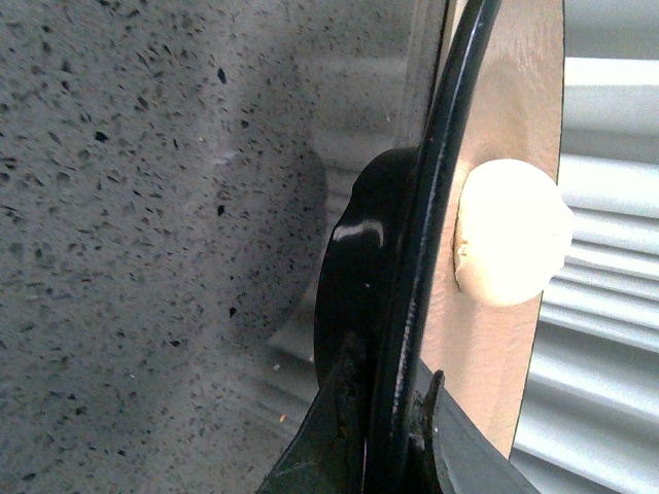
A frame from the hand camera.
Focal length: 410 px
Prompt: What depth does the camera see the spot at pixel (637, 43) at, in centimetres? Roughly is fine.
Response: 46 cm

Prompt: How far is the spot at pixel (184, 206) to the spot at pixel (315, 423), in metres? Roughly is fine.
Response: 0.07 m

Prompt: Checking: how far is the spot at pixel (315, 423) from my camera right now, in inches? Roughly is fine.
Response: 3 in

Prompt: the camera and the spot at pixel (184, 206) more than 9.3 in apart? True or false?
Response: false

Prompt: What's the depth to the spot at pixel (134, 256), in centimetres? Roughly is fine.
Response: 10 cm

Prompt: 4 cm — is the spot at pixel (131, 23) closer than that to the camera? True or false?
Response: false

